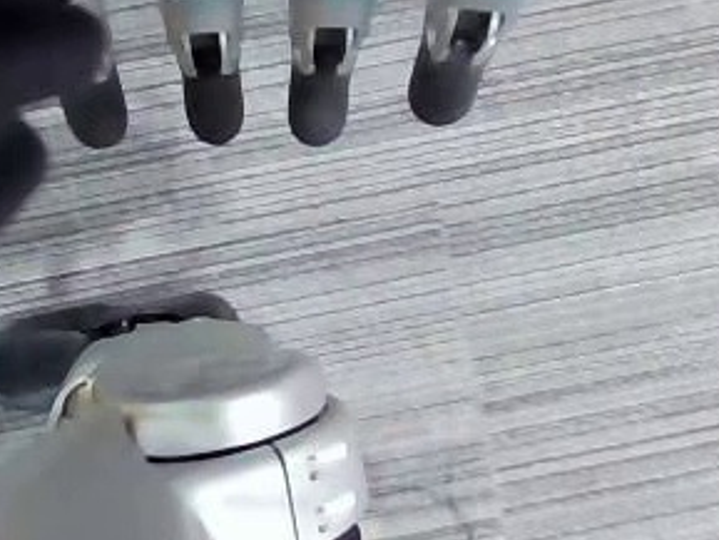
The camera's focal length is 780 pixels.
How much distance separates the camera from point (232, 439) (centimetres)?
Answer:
25 centimetres
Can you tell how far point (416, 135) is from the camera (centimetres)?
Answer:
58 centimetres
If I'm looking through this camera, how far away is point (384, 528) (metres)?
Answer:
0.59 metres
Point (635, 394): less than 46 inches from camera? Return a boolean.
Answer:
true
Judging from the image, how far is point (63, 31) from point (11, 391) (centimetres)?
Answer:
52 centimetres
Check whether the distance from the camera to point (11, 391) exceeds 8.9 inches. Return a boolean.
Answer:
true
